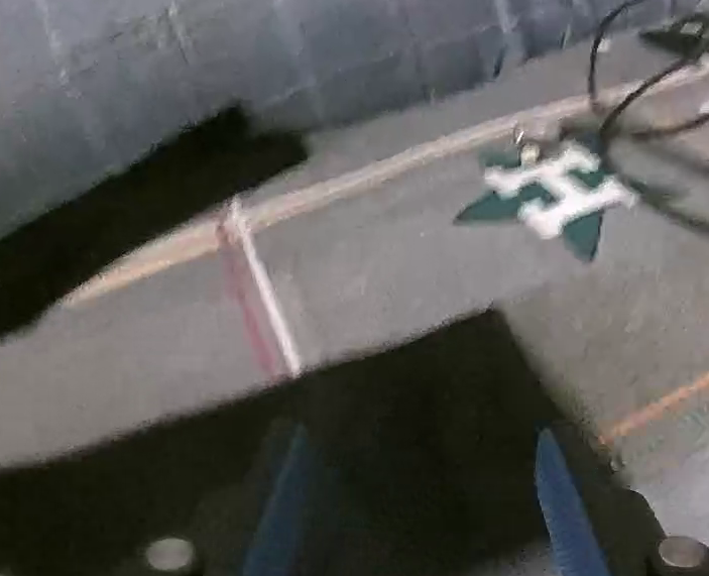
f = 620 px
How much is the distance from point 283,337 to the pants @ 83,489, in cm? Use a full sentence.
The estimated distance from the pants @ 83,489 to point 283,337 is 10.3 centimetres.
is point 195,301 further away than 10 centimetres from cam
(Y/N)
Y
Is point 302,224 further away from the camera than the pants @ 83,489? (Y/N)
Y
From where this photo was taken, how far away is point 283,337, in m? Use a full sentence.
In camera coordinates, point 283,337 has a depth of 0.253 metres.
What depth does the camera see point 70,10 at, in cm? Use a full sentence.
The z-distance from the camera to point 70,10 is 36.4 centimetres.
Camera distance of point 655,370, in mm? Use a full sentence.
In this image, the depth of point 655,370 is roughly 204 millimetres.
